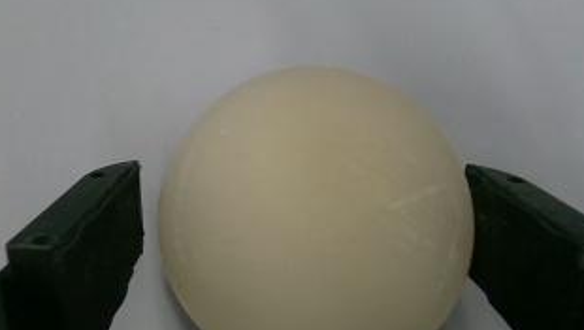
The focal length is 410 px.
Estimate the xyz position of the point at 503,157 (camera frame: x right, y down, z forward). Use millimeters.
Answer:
(60, -2, 122)

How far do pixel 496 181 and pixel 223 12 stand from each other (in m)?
0.092

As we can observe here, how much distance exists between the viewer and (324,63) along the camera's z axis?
0.413 ft

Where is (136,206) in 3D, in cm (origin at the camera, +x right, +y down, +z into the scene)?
(-3.2, 0.8, 8.1)

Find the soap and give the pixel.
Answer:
[315,217]

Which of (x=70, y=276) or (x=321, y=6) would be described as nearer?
(x=70, y=276)

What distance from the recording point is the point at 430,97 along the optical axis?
125 millimetres

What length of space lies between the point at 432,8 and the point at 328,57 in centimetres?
3.7

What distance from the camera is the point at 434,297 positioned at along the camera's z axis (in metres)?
0.088

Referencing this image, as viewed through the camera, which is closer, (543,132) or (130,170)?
(130,170)

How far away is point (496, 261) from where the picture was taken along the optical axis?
0.082m

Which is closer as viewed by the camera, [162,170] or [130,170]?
[130,170]

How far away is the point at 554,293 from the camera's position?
0.231ft

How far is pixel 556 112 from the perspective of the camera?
0.411 ft

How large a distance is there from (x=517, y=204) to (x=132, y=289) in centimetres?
9.4

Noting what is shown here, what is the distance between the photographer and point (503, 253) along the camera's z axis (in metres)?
0.080

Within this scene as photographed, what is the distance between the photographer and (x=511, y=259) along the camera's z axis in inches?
3.08

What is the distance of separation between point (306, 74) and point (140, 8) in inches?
2.56
